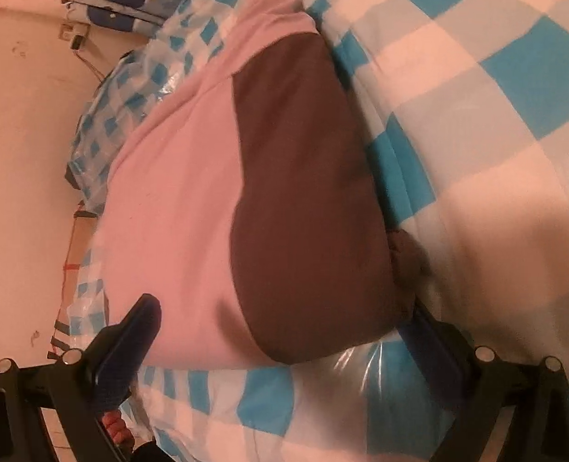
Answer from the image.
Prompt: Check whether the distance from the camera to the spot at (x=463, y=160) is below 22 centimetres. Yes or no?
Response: yes

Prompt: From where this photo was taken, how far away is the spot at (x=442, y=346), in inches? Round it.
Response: roughly 3 inches

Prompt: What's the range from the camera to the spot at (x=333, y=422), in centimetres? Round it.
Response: roughly 12 centimetres

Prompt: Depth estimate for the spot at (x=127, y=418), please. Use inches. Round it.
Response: roughly 14 inches

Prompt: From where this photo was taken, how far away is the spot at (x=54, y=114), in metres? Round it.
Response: roughly 0.94 metres

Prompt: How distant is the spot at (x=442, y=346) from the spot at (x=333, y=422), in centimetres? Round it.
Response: roughly 8 centimetres

